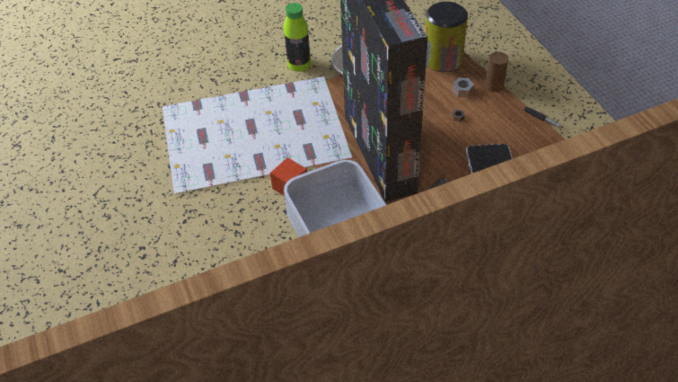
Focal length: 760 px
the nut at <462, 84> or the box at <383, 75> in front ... The box
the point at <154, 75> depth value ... 1.4m
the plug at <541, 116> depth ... 1.3m
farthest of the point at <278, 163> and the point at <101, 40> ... The point at <101, 40>
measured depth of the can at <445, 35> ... 1.3m
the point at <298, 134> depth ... 1.3m
